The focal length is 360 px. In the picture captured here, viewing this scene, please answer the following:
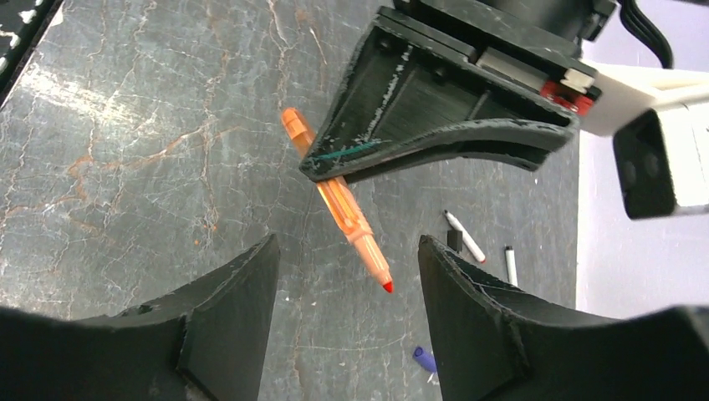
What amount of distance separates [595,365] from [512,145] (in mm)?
147

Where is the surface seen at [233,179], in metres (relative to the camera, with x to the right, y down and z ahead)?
(-0.085, -0.016, 0.259)

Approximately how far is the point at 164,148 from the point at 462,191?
317mm

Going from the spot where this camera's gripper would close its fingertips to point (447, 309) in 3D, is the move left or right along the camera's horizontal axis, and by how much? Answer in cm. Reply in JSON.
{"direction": "right", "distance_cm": 2.9}

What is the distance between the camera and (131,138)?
22.3 cm

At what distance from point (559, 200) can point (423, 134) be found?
0.518 metres

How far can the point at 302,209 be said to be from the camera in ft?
0.954

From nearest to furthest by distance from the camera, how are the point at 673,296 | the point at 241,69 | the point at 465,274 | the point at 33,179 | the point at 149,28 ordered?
the point at 465,274 < the point at 33,179 < the point at 149,28 < the point at 241,69 < the point at 673,296

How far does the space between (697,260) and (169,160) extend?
2.206 feet

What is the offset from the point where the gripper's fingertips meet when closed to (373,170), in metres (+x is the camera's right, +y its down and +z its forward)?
(0.013, -0.034, 0.049)

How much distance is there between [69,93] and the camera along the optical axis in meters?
0.206

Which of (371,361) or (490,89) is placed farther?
(371,361)

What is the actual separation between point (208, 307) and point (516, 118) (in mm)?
137

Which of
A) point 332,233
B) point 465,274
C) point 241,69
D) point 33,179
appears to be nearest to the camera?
point 465,274

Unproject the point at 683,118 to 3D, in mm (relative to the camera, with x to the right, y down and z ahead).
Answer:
(122, -31, 132)

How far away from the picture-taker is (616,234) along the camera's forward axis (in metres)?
0.588

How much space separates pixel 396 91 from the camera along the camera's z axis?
169 mm

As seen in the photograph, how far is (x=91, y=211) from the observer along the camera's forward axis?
0.207 m

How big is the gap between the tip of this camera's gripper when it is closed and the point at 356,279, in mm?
174

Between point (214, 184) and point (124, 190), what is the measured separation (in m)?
0.054

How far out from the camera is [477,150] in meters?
0.181

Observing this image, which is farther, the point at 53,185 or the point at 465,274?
the point at 53,185

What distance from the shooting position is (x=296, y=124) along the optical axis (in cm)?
20.0

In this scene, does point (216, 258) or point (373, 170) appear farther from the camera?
point (216, 258)

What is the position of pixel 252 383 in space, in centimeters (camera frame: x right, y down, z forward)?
(-3.1, 5.5, 10.9)

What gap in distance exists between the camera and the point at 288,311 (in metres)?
0.273

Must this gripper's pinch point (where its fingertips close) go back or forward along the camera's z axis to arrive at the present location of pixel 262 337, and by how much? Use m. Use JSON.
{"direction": "back", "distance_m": 0.030}
